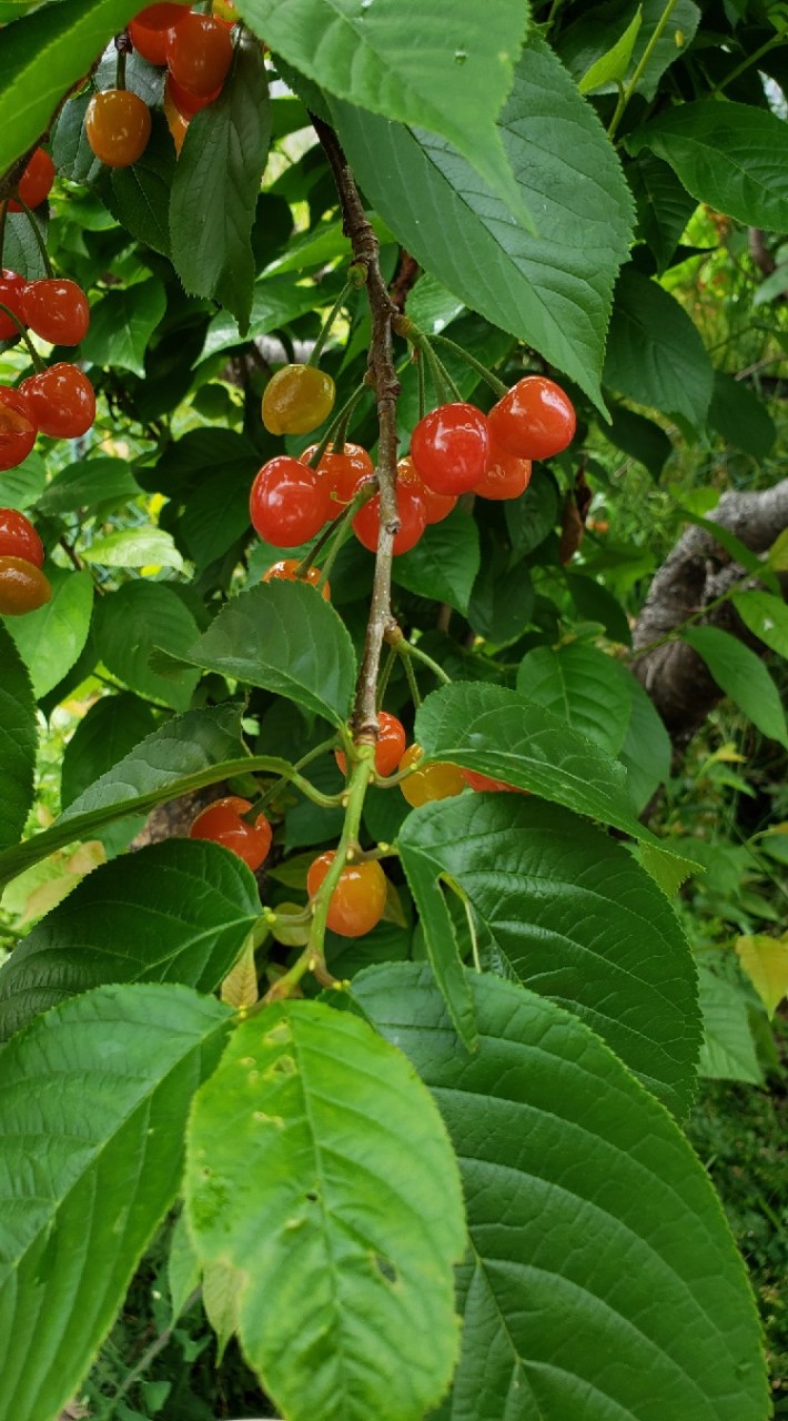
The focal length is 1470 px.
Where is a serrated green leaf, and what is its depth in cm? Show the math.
Position in the image: (483, 228)
Edges: (375, 0), (603, 406)
Size in the image = √((603 − 375)² + (406 − 0)²) = 466 px
Physical size ≈ 9.7 cm
Depth = focal length × physical size ÷ size in the image = 1470 × 9.7 ÷ 466 = 30.6 cm
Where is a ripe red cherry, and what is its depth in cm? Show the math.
Position in the image: (451, 447)
Edges: (442, 492), (461, 404)
Size in the image = √((461 − 442)² + (492 − 404)²) = 90 px
Physical size ≈ 2.1 cm
Depth = focal length × physical size ÷ size in the image = 1470 × 2.1 ÷ 90 = 34.3 cm
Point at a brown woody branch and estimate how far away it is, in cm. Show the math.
Position in the image: (386, 421)
Edges: (319, 118), (374, 736)
Size in the image = √((374 − 319)² + (736 − 118)²) = 620 px
Physical size ≈ 13.9 cm
Depth = focal length × physical size ÷ size in the image = 1470 × 13.9 ÷ 620 = 33.0 cm
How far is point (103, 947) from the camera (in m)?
0.274
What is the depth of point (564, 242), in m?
0.311
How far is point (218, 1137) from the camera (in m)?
0.226
